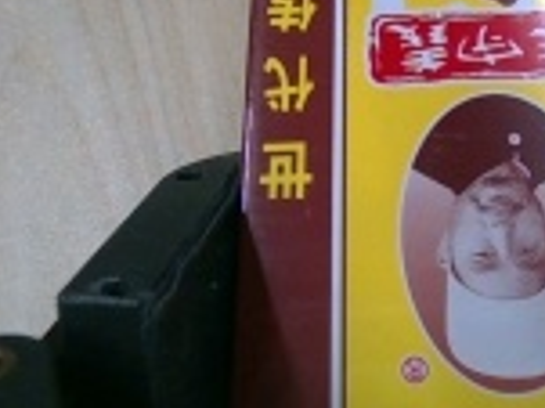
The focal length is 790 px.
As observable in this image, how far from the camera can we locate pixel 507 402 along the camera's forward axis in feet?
0.24

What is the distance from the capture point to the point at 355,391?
7.7 cm

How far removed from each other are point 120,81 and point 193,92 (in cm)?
1.1

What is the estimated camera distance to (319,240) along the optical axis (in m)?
0.08

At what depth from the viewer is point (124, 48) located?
12.4 centimetres

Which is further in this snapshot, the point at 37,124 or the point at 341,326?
the point at 37,124

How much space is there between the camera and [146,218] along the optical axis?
0.258 feet

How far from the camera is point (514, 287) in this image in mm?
76

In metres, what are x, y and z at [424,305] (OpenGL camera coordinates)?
(0.015, -0.010, -0.078)

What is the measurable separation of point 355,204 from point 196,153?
0.132 ft

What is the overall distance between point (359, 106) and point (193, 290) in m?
0.03

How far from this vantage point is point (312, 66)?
0.09m

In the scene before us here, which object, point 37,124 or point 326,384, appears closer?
point 326,384

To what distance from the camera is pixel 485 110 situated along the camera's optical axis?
0.08 metres

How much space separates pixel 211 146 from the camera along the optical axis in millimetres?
117

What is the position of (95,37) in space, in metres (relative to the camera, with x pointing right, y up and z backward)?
(-0.027, 0.026, -0.126)

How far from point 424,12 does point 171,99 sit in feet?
0.15

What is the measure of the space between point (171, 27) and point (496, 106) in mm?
60

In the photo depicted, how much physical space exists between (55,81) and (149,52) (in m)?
0.01

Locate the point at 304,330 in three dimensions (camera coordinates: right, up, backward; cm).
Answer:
(0.4, -1.2, -7.9)
